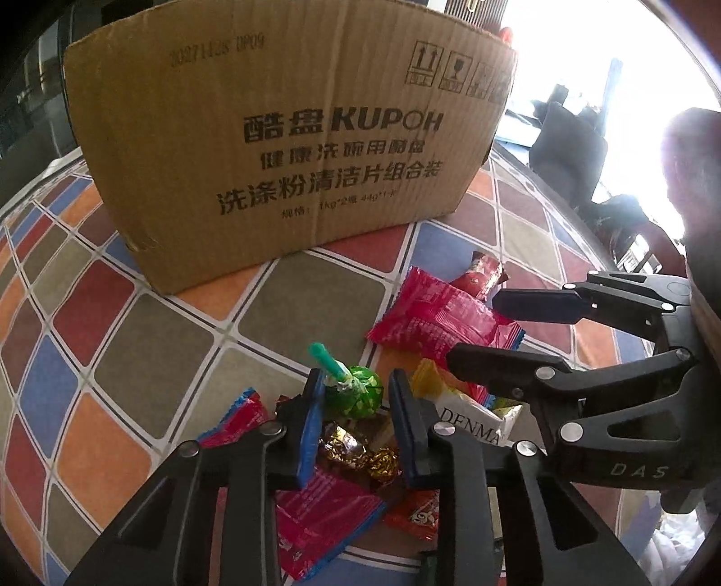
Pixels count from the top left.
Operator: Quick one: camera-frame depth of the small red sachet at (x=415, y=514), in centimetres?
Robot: I'd say 9.2 cm.
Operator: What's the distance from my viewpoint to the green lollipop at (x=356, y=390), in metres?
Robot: Its depth is about 0.106 m.
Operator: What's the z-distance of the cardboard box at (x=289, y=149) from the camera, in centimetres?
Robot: Somewhere near 10.3 cm.
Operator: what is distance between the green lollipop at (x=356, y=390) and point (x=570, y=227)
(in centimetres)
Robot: It's about 34.2 cm.
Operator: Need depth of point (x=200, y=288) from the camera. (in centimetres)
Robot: Its depth is about 14.7 cm.
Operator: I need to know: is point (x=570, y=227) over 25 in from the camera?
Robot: No.
